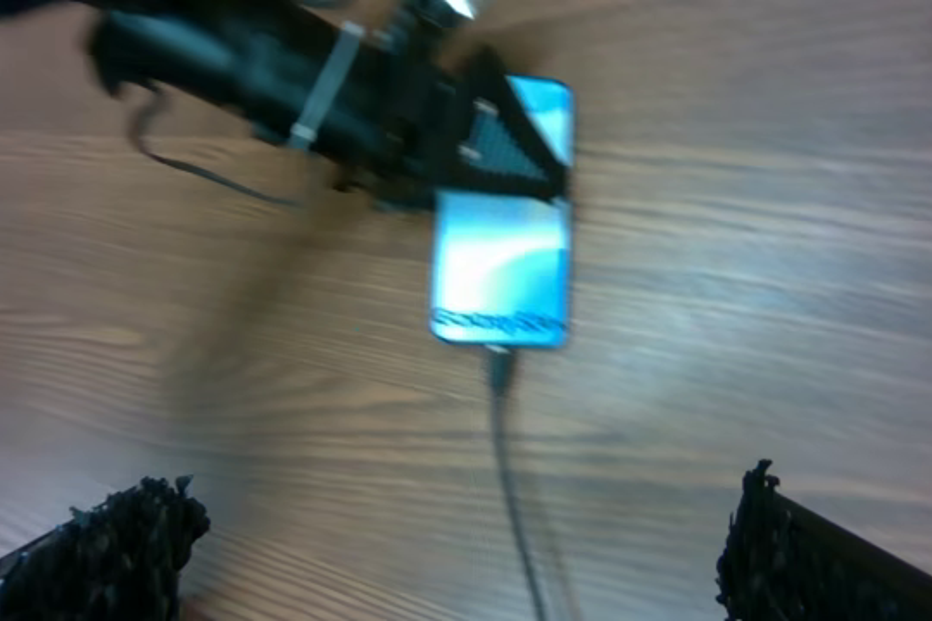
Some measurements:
**Question:** Fingertips: closer than 6.2 inches to the phone seen at (501, 233)? Write 1 for yes and 0 for no.
**Answer:** 0

